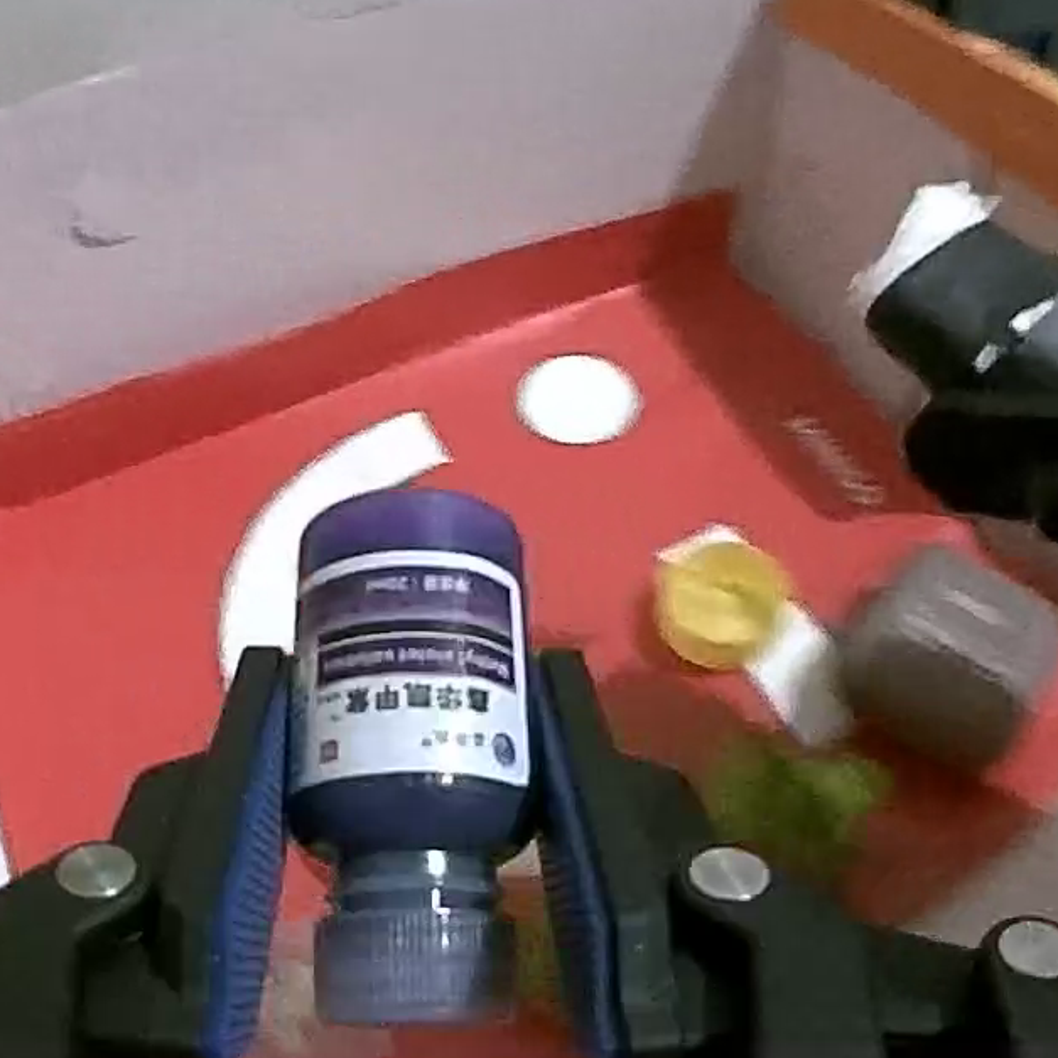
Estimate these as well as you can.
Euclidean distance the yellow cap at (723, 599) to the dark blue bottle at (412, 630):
152 millimeters.
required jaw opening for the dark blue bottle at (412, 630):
25 millimeters.
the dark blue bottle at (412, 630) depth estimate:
107 millimeters.
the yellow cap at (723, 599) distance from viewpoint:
238 millimeters.
